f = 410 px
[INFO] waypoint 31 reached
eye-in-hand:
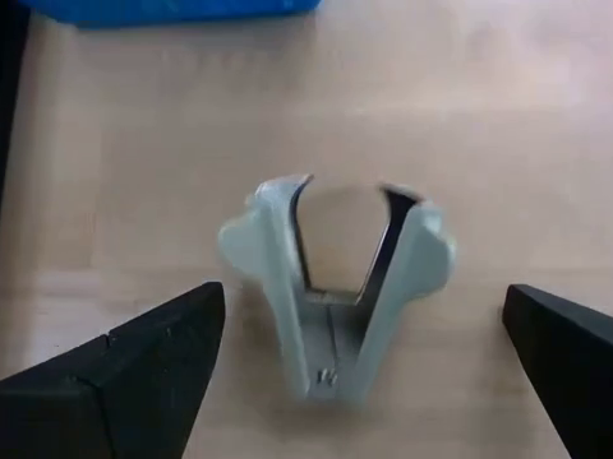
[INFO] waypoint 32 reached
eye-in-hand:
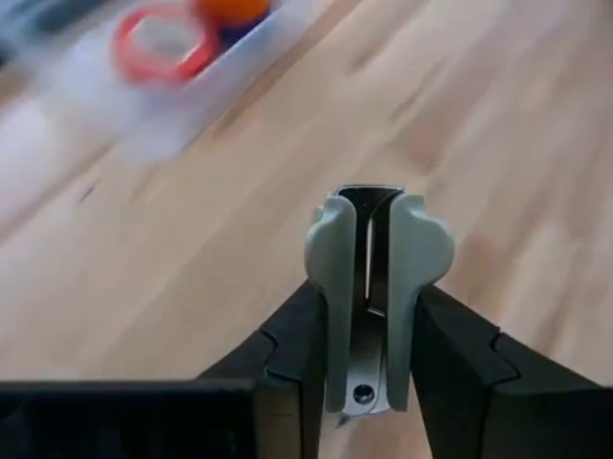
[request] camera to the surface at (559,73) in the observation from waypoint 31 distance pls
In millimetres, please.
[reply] 117 mm.
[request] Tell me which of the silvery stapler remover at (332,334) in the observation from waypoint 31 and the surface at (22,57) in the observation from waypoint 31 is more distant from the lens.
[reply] The surface at (22,57) in the observation from waypoint 31.
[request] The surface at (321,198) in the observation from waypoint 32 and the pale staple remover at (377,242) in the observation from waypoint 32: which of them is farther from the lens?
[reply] The surface at (321,198) in the observation from waypoint 32.
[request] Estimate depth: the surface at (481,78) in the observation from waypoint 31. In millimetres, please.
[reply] 120 mm.
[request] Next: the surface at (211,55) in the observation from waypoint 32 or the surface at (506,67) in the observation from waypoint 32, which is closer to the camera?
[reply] The surface at (211,55) in the observation from waypoint 32.
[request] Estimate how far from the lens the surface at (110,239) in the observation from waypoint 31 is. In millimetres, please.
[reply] 130 mm.
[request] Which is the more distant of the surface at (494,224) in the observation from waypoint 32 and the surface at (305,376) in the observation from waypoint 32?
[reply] The surface at (494,224) in the observation from waypoint 32.
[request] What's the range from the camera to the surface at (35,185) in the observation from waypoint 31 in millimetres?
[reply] 137 mm.
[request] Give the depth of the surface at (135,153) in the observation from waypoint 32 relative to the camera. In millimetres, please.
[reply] 276 mm.
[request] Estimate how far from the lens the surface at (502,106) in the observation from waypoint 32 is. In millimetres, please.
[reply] 345 mm.
